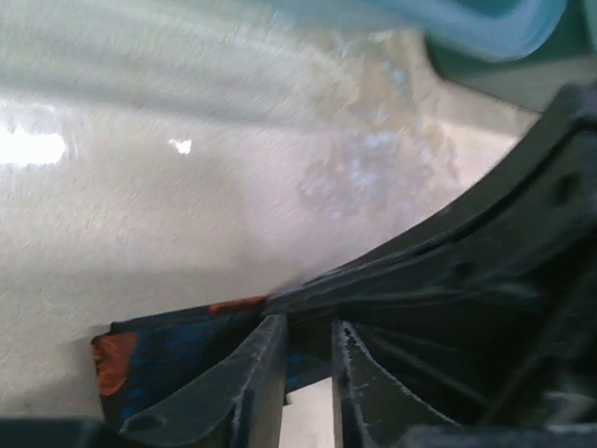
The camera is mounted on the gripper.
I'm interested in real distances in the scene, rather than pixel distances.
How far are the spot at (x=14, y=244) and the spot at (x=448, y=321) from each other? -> 0.116 m
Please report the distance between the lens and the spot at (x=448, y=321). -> 0.129 m
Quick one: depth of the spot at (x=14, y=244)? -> 0.128 m
